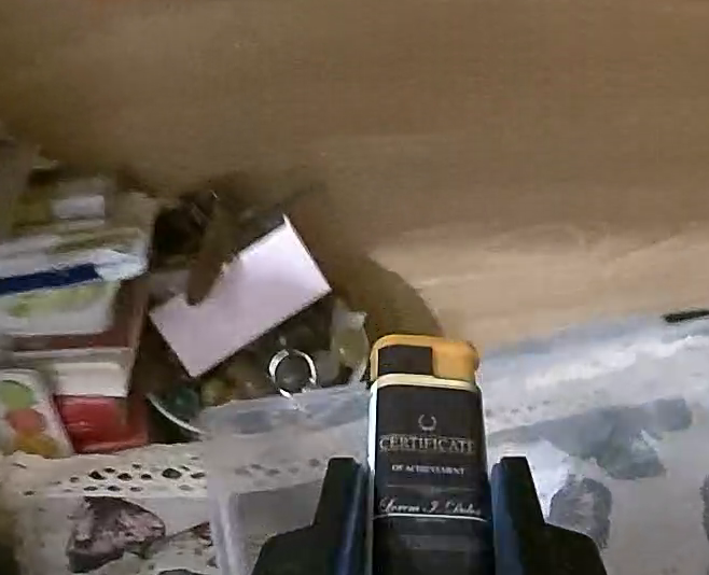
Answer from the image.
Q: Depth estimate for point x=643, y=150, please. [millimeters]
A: 354
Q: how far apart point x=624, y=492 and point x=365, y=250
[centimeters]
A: 18.4
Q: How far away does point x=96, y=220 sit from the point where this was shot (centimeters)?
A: 25.3
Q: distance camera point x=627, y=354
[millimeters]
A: 344
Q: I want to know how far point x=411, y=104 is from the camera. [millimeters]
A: 318
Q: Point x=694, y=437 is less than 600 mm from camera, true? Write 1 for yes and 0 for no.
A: 1
